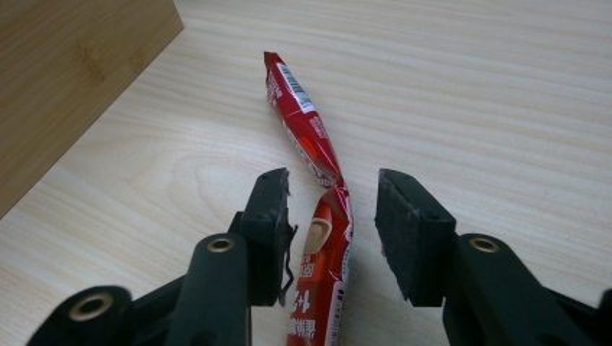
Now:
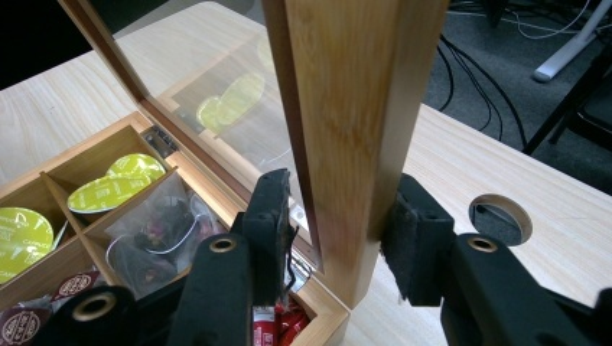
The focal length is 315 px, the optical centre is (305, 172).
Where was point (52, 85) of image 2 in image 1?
out of view
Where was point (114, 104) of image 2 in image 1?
out of view
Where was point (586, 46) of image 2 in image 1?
out of view
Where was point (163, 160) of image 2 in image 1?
out of view
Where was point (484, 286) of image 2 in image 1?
on the gripper
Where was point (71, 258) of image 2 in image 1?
out of view
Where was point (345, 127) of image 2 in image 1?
moved
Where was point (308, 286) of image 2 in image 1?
out of view
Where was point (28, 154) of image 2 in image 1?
out of view
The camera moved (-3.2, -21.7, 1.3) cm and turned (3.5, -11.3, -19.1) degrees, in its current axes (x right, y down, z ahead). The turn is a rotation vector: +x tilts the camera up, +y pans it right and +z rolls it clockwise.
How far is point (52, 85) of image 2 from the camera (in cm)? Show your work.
Same point in image 1: out of view, so can't triangulate
Estimated depth ≈ 41.2 cm
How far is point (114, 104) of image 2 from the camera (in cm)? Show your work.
Same point in image 1: out of view, so can't triangulate
Estimated depth ≈ 38.2 cm
